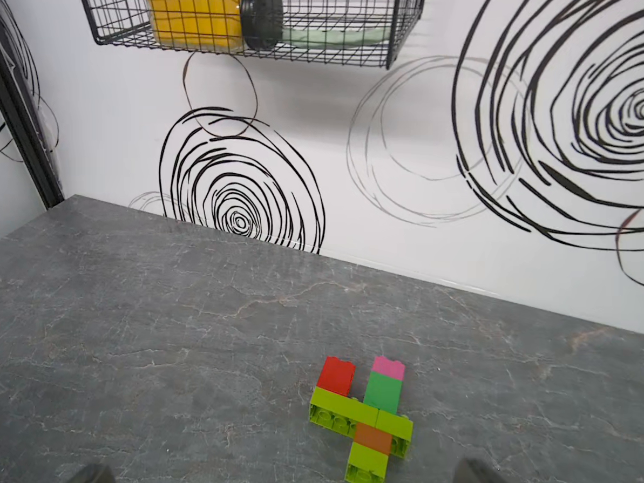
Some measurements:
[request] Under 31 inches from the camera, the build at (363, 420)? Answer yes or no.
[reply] Yes
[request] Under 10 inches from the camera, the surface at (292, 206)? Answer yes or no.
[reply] No
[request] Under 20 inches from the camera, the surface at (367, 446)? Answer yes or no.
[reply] Yes
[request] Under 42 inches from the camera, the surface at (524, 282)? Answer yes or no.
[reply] Yes
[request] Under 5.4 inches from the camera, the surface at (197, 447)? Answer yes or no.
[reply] No
